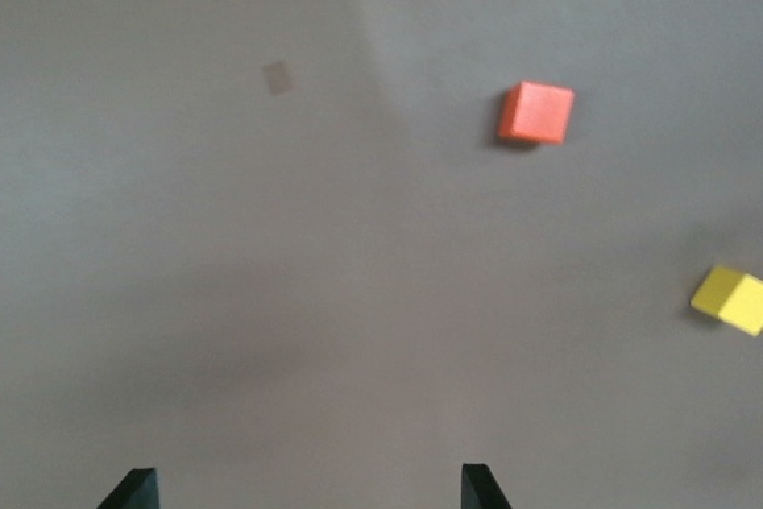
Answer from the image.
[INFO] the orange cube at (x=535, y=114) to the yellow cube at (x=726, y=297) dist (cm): 28.7
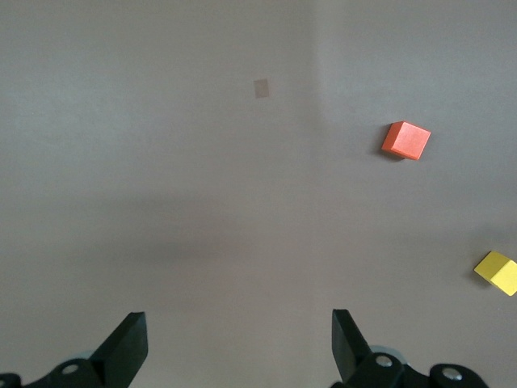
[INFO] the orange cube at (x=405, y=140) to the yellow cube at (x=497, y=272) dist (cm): 29.1
